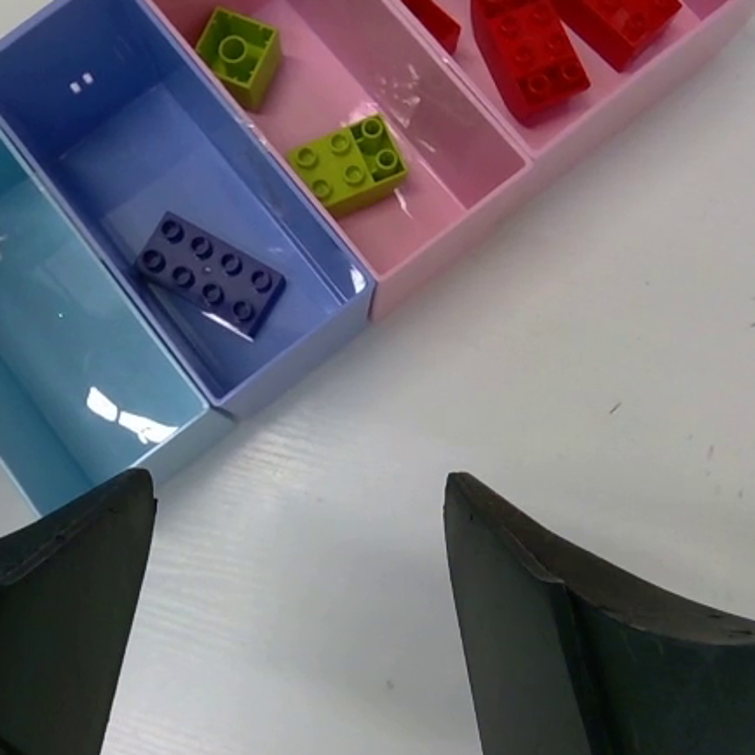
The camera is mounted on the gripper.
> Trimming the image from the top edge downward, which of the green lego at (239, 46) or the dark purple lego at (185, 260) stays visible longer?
the dark purple lego
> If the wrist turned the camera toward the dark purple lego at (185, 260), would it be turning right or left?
left
